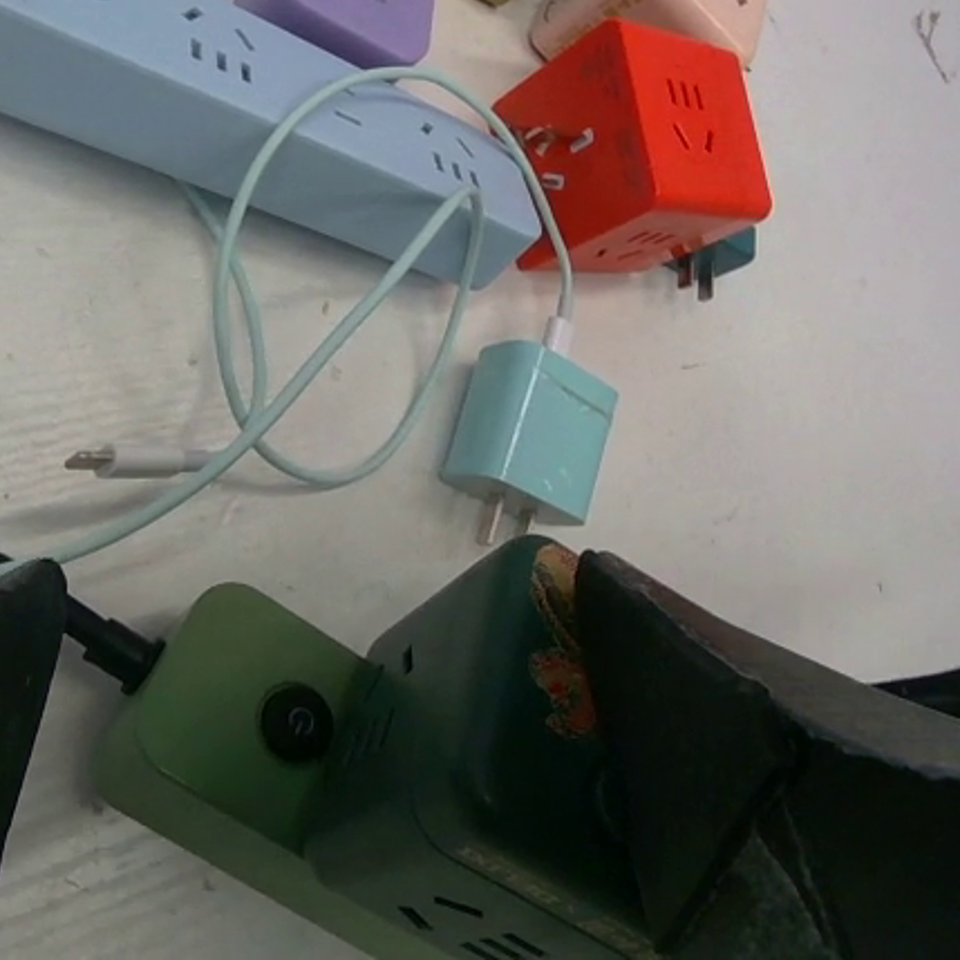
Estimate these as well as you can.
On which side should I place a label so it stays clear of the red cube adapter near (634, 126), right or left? left
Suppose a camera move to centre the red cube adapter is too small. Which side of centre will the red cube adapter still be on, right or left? right
